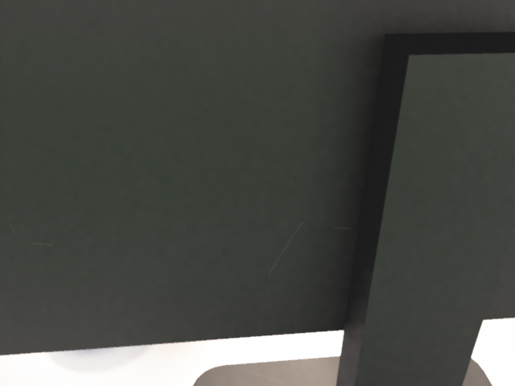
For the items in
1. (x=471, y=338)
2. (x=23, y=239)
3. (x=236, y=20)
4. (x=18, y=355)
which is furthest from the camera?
(x=18, y=355)

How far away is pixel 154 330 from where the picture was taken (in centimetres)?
25.7

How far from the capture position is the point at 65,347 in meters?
0.256

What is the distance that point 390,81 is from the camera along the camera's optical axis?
0.188m

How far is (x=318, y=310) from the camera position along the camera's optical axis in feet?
0.859

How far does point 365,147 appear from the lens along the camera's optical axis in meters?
0.217

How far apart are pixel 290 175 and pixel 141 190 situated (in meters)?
0.061

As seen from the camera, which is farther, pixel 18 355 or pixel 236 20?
pixel 18 355

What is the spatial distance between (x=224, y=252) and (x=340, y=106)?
0.268 ft

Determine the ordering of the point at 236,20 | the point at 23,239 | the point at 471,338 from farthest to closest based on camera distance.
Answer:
the point at 471,338 > the point at 23,239 > the point at 236,20

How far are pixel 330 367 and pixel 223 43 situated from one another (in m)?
0.289

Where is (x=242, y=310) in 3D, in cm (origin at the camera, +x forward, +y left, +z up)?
(25.6, 0.7, -5.6)

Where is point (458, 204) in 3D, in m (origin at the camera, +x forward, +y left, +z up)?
(0.204, -0.076, -0.004)

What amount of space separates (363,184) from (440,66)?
2.61 inches

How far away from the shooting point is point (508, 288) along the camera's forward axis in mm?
268

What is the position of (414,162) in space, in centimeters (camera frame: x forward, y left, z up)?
(19.2, -5.6, 1.1)

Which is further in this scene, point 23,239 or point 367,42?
point 23,239

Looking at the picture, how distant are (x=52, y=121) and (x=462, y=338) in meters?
0.198

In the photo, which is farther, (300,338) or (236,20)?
(300,338)

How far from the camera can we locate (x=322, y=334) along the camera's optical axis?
442 mm

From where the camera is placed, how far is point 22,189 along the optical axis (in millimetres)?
209

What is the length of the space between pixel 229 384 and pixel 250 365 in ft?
0.076

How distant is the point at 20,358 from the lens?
41.7 cm
